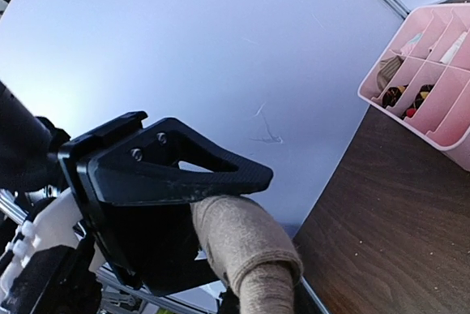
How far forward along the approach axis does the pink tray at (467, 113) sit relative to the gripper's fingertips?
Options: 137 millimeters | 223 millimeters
223 millimeters
